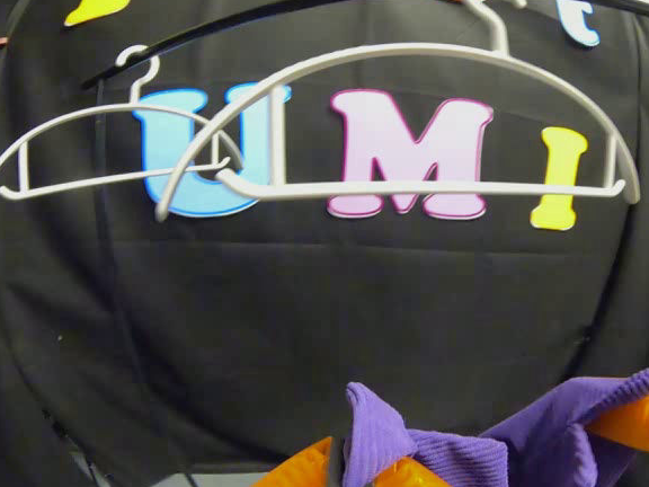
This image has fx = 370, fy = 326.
Determine the distance from the spot at <115, 477> to the spot at <304, 230>.
A. 162.6 centimeters
B. 113.0 centimeters
C. 336.7 centimeters
D. 234.0 centimeters
Answer: B.
So how far away from us is the spot at <538, 123> in this picture?
A. 68.0 centimeters
B. 37.4 centimeters
C. 20.5 centimeters
Answer: A.
Between the spot at <300, 157> and the spot at <115, 477>, what's closest to the camera?
A. the spot at <115, 477>
B. the spot at <300, 157>
Answer: B.
For this image, determine the depth of the spot at <286, 355>.
A. 36.7 centimeters
B. 76.8 centimeters
Answer: B.
what is distance of the spot at <433, 25> to the camera
A. 62.9 centimeters
B. 91.6 centimeters
C. 133.6 centimeters
D. 194.8 centimeters
Answer: A.
What depth does the camera see the spot at <439, 61> at?
A. 37.6 centimeters
B. 62.3 centimeters
C. 103.0 centimeters
Answer: B.
